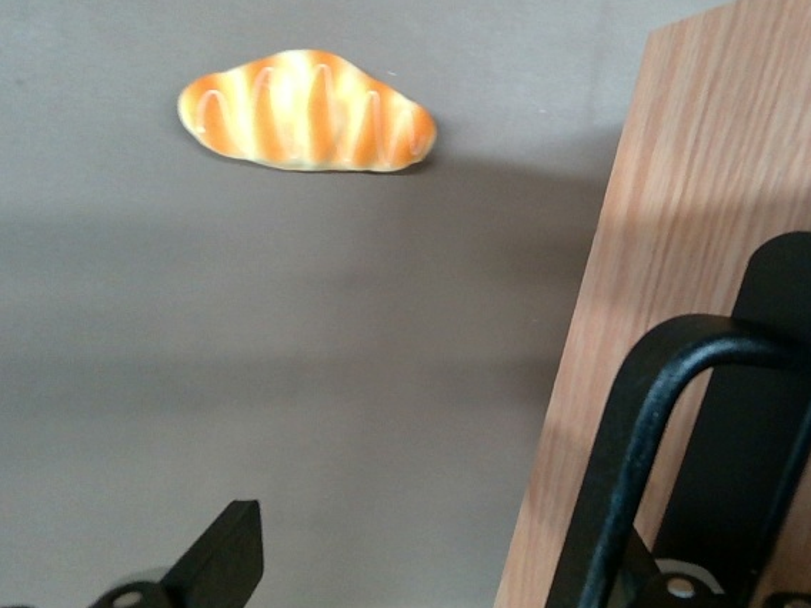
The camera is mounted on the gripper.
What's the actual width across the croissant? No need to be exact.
Something like 6 centimeters.
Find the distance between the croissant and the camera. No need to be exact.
Approximately 29 centimeters.
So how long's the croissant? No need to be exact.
Looks like 13 centimeters.
